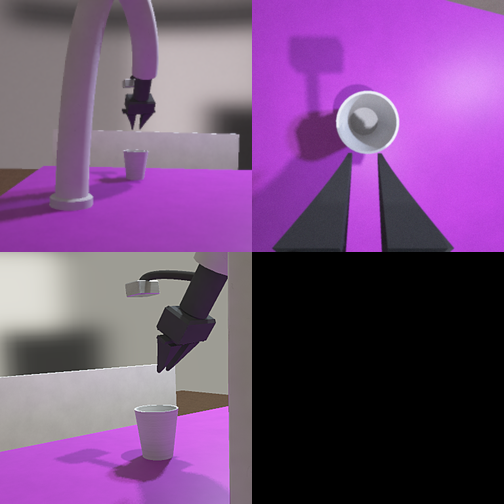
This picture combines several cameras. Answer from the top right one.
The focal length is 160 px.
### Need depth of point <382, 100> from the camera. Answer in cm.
approx. 21 cm

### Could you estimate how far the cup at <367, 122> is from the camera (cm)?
approx. 28 cm

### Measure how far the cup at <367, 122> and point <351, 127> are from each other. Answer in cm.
approx. 3 cm

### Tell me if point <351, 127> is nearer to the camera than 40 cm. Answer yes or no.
yes

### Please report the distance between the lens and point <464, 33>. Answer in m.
approx. 0.30 m

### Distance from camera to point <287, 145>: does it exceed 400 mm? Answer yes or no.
no

